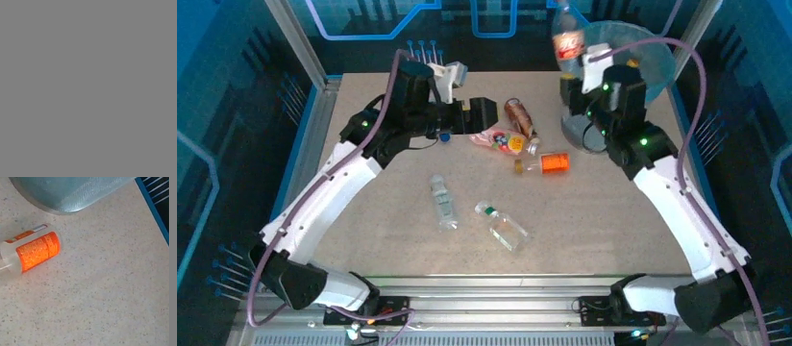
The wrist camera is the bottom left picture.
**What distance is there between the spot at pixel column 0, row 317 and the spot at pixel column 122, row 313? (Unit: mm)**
Close to 250mm.

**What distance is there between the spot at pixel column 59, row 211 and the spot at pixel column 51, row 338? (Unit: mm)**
Close to 231mm.

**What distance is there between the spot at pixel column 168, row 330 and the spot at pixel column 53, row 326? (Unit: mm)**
Close to 295mm.

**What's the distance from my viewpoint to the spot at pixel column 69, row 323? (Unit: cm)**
Its depth is about 49.9cm.

